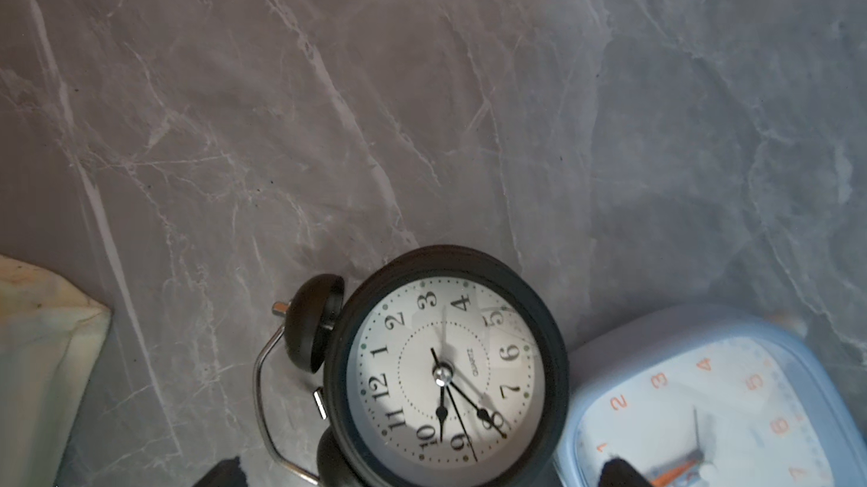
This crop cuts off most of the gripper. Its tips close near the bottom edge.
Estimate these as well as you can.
(1) Lateral offset, tool tip to the light blue square clock seen at (726,448)? Round it.
Solution: right 11 cm
(2) Depth to the black twin-bell alarm clock seen at (445,376), please. Round it.
Solution: around 14 cm
(3) Hey, is the hand aimed at the black twin-bell alarm clock seen at (445,376) to within about 2.8 cm? Write 1 for yes and 0 for no.
Solution: 1
(4) What is the depth value of the light blue square clock seen at (726,448)? Round it.
Solution: around 14 cm
